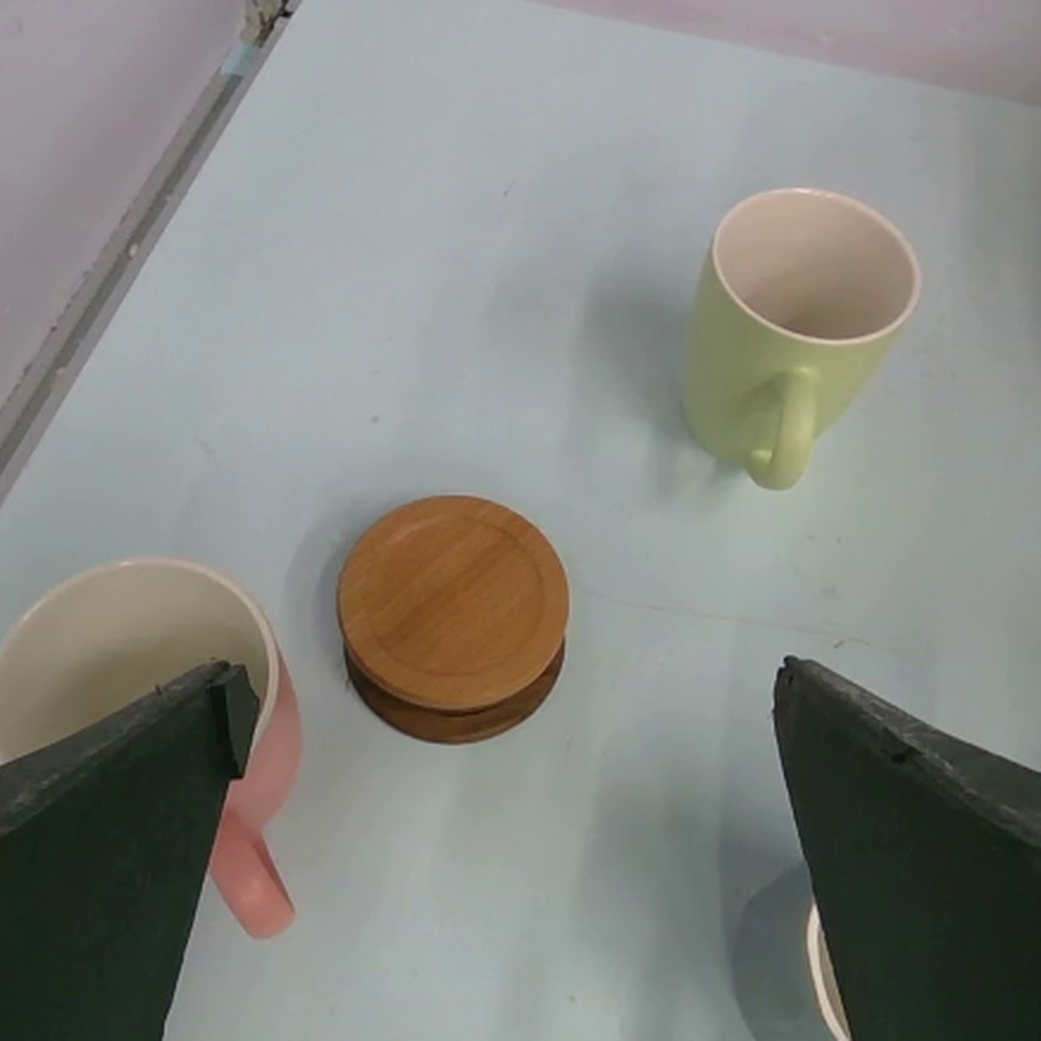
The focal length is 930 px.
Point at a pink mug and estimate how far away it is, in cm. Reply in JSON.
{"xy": [129, 625], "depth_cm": 29.7}
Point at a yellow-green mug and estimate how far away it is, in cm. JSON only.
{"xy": [811, 275], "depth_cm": 39.6}
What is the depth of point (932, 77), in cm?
57.1
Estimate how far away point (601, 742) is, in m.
0.369
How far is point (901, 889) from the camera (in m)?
0.102
